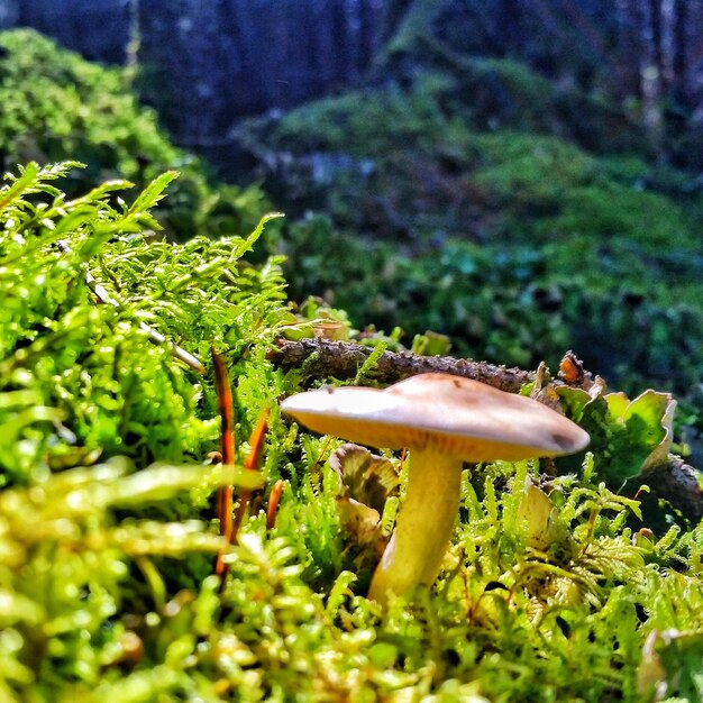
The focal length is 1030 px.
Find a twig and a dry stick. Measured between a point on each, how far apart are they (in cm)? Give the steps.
Twig: at (226, 453), depth: about 15.8 cm
Dry stick: at (385, 365), depth: about 22.2 cm
Offset across the image: about 2.9 cm
Depth offset = 22.2 - 15.8 = 6.4 cm
Distance = sqrt(offset across the image^2 + depth offset^2) = sqrt(2.9^2 + 6.4^2) = 7.0 cm
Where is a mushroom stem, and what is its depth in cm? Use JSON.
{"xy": [420, 526], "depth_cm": 16.0}
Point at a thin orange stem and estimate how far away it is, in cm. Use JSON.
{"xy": [250, 466], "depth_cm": 15.9}
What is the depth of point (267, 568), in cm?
14.4
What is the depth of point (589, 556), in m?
0.179
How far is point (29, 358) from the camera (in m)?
0.151
